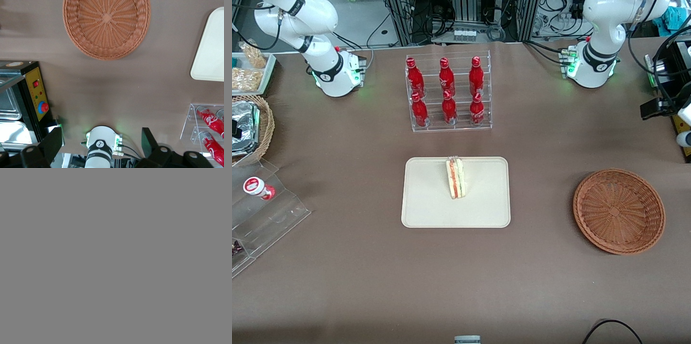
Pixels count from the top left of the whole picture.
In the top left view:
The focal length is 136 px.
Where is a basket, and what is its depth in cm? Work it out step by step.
Location: (106, 26)
Edge pixels: (66, 29), (147, 29)
Size in pixels = 147 - 66 = 81 px
True size: about 28.1 cm
Distance from the camera = focal length * true size / size in pixels = 136 * 28.1 / 81 = 47.2 cm
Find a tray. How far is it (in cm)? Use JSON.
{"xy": [210, 52], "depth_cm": 52.8}
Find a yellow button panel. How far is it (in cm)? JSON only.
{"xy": [36, 94], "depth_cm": 57.9}
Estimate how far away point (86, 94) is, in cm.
65.6
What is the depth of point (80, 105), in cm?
68.6
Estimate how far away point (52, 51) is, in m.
0.572
